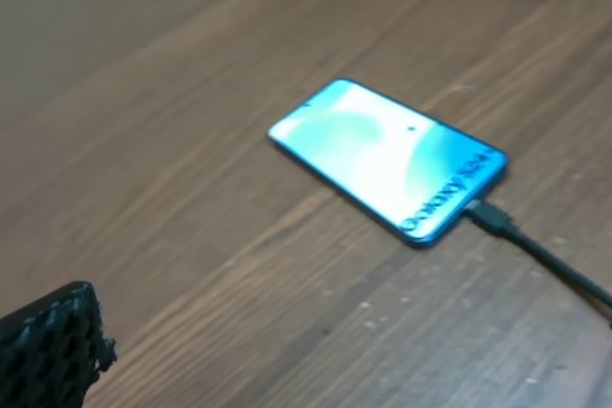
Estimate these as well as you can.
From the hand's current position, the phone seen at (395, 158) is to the right.
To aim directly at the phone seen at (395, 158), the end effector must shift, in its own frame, down.
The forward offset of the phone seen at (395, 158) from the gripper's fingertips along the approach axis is 0.19 meters.
